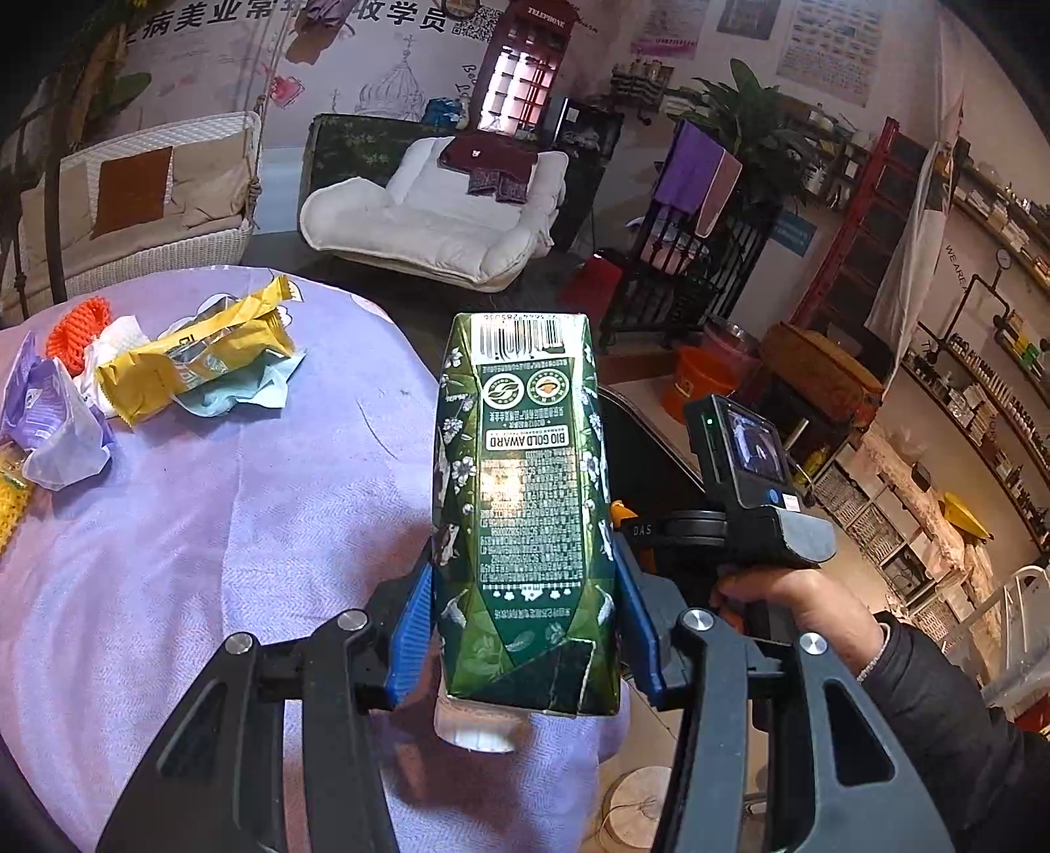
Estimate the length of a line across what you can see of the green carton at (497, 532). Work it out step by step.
Physical size ≈ 4.6 cm
Opposite edges: (432, 535), (608, 527)
Apparent size = √((608 - 432)² + (535 - 527)²) = 176 px
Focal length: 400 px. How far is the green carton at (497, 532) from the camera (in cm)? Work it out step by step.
Depth = focal length × physical size / apparent size = 400 × 4.6 / 176 = 10.5 cm
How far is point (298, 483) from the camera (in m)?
0.197
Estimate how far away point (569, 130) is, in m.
2.108
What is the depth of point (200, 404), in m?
0.199
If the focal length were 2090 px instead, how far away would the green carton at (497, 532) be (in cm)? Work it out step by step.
Depth = focal length × physical size / apparent size = 2090 × 4.6 / 176 = 54.6 cm
